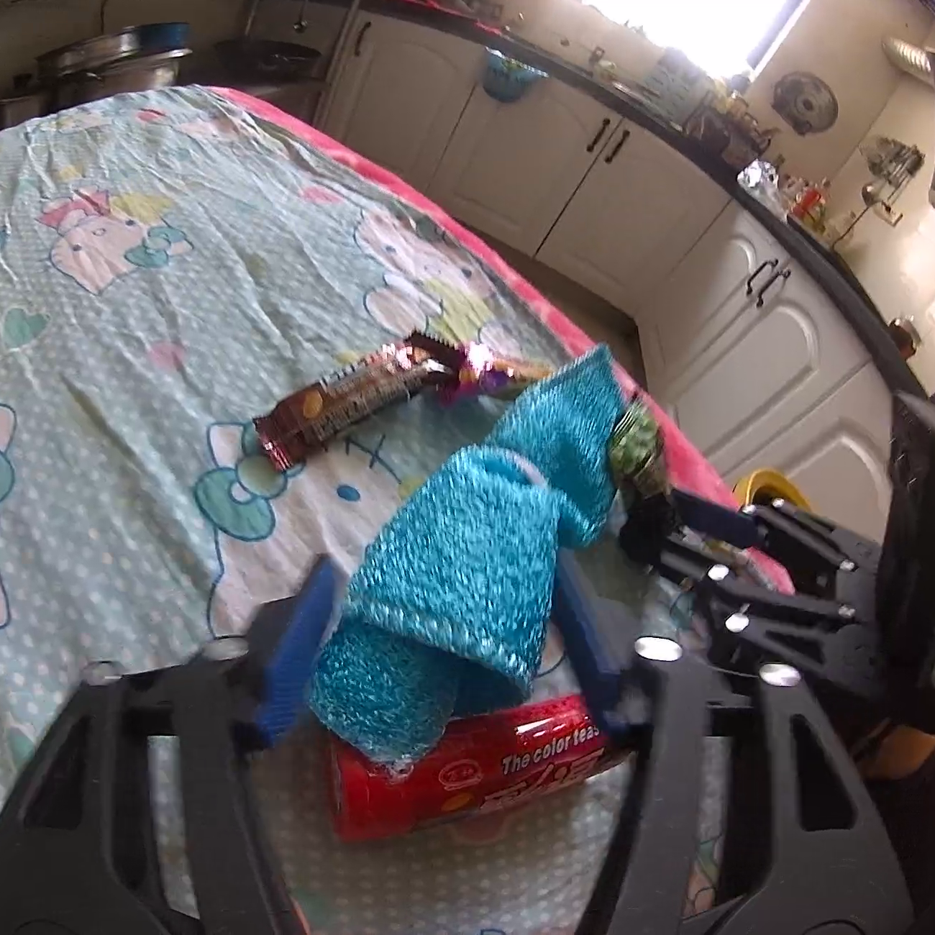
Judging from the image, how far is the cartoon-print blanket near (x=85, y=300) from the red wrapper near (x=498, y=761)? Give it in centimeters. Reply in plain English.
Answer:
Between the cartoon-print blanket near (x=85, y=300) and the red wrapper near (x=498, y=761), the distance is 22.9 cm.
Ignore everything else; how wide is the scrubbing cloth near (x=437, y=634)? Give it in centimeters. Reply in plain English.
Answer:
To fit around the scrubbing cloth near (x=437, y=634), the fingers should spread 4.2 cm.
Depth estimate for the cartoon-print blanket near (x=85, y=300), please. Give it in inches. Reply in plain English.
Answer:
The camera is separated from the cartoon-print blanket near (x=85, y=300) by 5.6 in.
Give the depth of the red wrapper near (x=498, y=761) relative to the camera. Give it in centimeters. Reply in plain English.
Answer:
The red wrapper near (x=498, y=761) is at a depth of 8.9 cm.
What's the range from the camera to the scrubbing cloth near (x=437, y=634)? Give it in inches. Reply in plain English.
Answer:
The scrubbing cloth near (x=437, y=634) is at a depth of 3.5 in.
